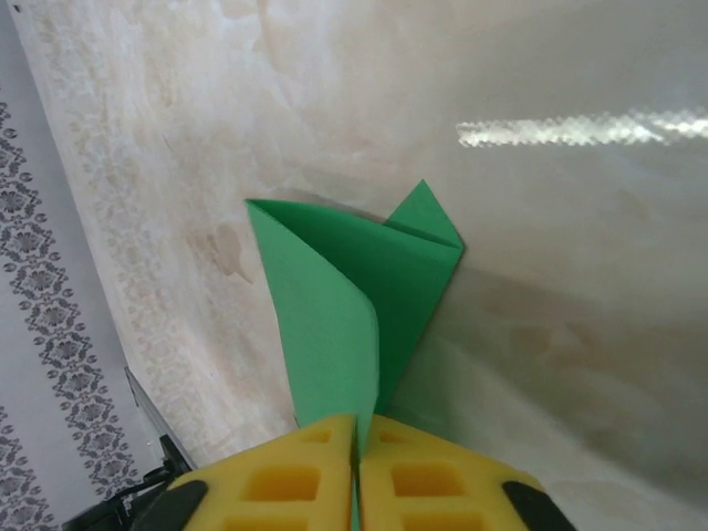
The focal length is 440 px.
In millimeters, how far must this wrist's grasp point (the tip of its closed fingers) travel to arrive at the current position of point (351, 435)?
15

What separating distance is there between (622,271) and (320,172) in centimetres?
8.4

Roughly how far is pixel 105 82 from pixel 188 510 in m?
0.306

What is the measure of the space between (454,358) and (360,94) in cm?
6.9

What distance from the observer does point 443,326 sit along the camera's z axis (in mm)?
108

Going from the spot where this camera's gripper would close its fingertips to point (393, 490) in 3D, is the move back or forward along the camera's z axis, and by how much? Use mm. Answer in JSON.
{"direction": "back", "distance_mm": 32}

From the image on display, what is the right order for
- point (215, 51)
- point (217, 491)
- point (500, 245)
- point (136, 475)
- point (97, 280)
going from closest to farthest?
point (217, 491) → point (500, 245) → point (215, 51) → point (97, 280) → point (136, 475)

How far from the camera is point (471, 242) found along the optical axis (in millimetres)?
94

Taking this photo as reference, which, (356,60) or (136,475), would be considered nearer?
(356,60)

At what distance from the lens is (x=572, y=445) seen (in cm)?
8.9

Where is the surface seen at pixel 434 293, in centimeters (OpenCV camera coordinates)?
(1.9, 0.6, 10.5)

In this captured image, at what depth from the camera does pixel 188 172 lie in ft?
0.698

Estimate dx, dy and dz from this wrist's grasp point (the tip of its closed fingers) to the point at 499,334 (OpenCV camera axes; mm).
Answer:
(31, -21, 2)

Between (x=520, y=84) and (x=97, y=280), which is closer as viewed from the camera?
(x=520, y=84)

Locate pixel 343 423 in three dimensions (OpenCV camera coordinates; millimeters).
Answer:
(-2, 30, 84)

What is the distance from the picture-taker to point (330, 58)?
0.111 meters

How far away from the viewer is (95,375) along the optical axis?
2.268 ft

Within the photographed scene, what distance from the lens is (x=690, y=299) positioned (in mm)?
65

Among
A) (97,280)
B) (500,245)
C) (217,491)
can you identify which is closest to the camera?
(217,491)

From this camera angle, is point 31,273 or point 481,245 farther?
point 31,273

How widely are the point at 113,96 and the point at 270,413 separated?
8.76 inches

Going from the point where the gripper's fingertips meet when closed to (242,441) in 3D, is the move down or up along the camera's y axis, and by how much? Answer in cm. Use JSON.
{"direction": "down", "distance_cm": 7.7}

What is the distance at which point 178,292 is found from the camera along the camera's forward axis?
297 millimetres

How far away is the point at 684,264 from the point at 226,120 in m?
0.151

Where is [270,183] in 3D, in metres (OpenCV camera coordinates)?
(-0.030, -0.031, 0.153)

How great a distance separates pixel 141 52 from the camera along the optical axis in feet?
0.701

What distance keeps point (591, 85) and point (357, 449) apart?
72 millimetres
